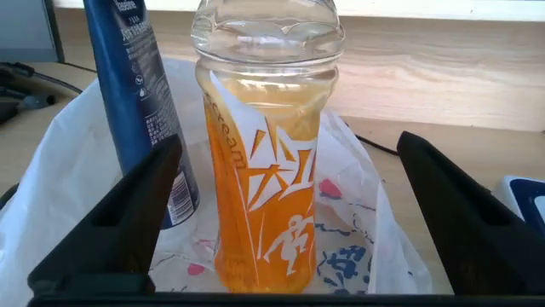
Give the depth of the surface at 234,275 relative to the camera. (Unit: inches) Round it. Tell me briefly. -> The surface at 234,275 is at a depth of 7 in.
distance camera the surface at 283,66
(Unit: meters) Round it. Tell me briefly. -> The z-distance from the camera to the surface at 283,66 is 0.10 m.
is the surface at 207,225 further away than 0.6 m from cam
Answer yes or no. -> no
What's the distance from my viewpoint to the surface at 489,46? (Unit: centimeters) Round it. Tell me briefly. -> From where the picture was taken, the surface at 489,46 is about 38 cm away.
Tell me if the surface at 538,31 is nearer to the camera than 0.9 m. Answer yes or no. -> yes
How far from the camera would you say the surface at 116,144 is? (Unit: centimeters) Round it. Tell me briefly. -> The distance from the camera to the surface at 116,144 is 17 cm.
